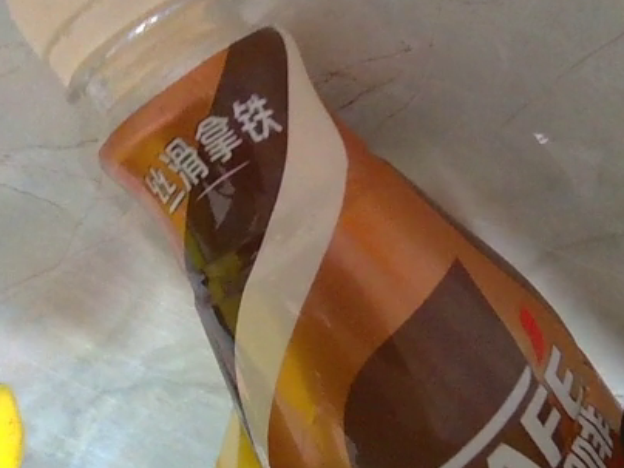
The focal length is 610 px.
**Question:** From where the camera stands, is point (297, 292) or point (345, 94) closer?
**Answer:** point (297, 292)

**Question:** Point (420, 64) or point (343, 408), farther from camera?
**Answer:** point (420, 64)

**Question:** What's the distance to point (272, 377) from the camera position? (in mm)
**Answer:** 87

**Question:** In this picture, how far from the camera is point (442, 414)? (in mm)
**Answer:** 81

